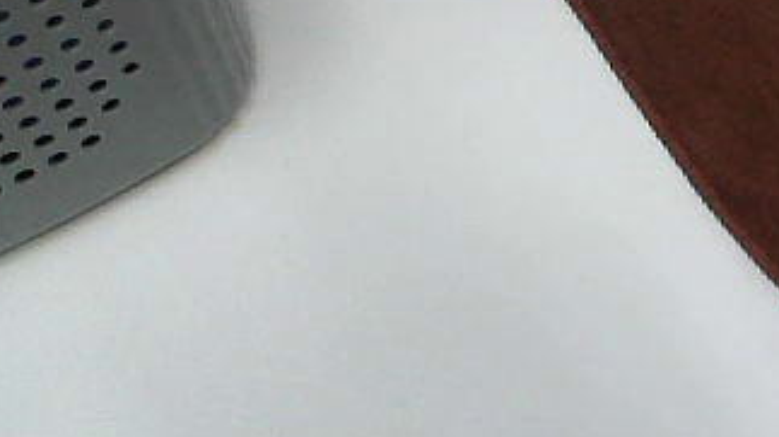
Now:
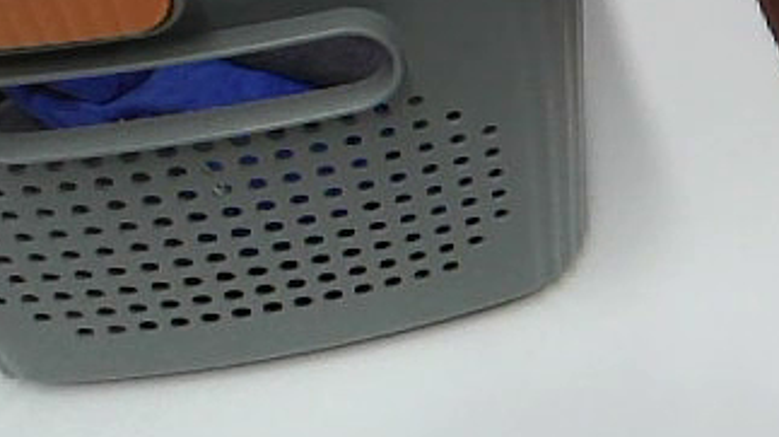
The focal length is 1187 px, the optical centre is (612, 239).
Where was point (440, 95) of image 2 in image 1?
out of view
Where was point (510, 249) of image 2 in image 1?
[159, 104]
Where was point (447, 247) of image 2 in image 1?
[78, 122]
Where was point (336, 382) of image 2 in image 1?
[0, 299]
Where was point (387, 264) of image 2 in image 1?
[8, 158]
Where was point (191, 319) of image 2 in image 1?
out of view
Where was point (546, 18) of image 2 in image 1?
out of view
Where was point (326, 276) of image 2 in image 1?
out of view
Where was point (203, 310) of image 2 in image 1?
out of view
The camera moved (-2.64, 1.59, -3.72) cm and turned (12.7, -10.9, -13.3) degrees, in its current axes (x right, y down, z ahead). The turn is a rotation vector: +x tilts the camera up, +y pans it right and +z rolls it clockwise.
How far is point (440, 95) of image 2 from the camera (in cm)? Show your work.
In image 1: out of view, so can't triangulate
Estimated depth ≈ 35.5 cm
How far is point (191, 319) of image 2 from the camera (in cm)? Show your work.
In image 1: out of view, so can't triangulate
Estimated depth ≈ 40.4 cm
